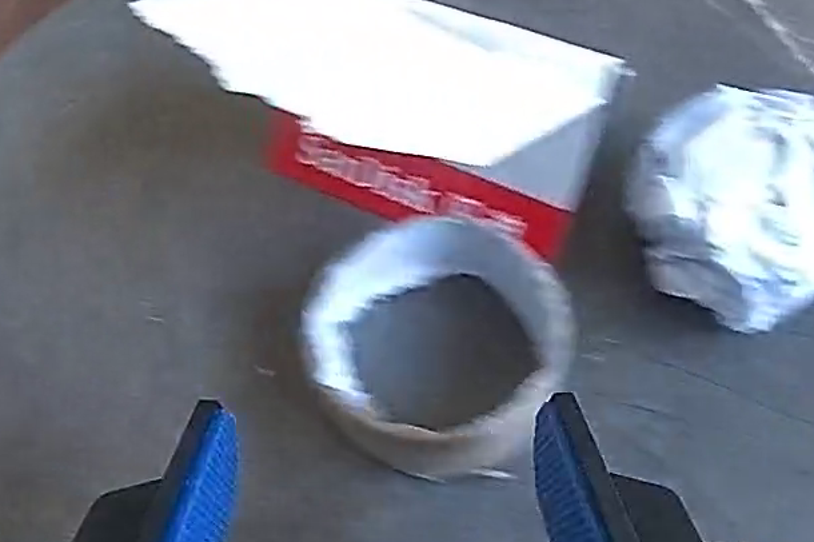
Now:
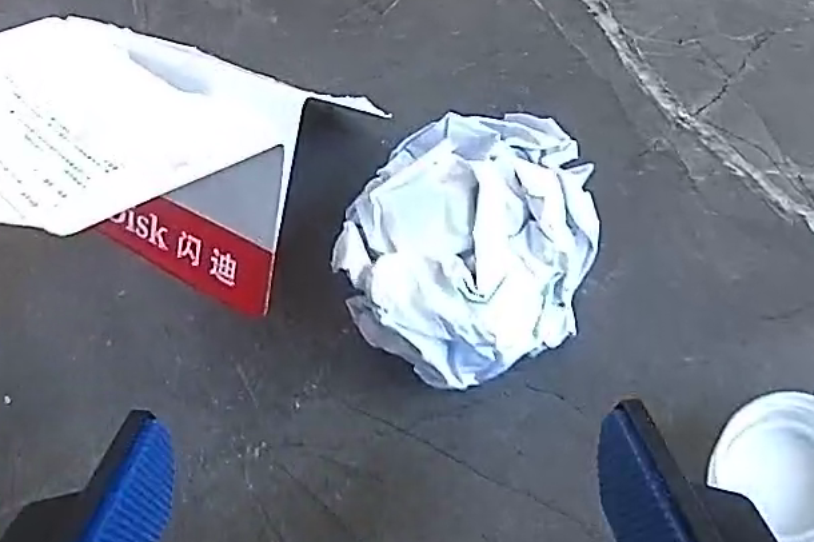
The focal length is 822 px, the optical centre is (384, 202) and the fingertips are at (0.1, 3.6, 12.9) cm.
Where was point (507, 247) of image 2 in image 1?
[813, 198]
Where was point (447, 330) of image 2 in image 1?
[769, 271]
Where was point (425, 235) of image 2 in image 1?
[741, 187]
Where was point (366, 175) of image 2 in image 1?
[634, 142]
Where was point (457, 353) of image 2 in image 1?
[771, 293]
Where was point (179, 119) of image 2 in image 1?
[485, 73]
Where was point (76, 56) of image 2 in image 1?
[355, 7]
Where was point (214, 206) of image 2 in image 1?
[497, 165]
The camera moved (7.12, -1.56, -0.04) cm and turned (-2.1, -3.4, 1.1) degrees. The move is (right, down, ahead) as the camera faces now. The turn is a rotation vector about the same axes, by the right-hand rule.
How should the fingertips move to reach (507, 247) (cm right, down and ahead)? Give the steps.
Match in image 1: (813, 198)
Lens distortion: too large to triangulate
Depth by eye ≈ 14.2 cm
Right of the camera = (x - centre x) × depth / focal length = (507 - 384) × 14.2 / 822 = 2.1 cm
Down from the camera = (y - centre y) × depth / focal length = (247 - 202) × 14.2 / 822 = 0.8 cm
Offset = (right, down, depth) - fingertips = (2.1, 0.8, 14.2) - (0.1, 3.6, 12.9) = (2.0, -2.8, 1.3) cm
Between the fingers? no
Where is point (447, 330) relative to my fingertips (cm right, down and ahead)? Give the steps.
Match in image 1: (769, 271)
Lens distortion: too large to triangulate
Depth by eye ≈ 14.0 cm
Right of the camera = (x - centre x) × depth / focal length = (447 - 384) × 14.0 / 822 = 1.1 cm
Down from the camera = (y - centre y) × depth / focal length = (330 - 202) × 14.0 / 822 = 2.2 cm
Offset = (right, down, depth) - fingertips = (1.1, 2.2, 14.0) - (0.1, 3.6, 12.9) = (1.0, -1.4, 1.1) cm
Between the fingers? maybe
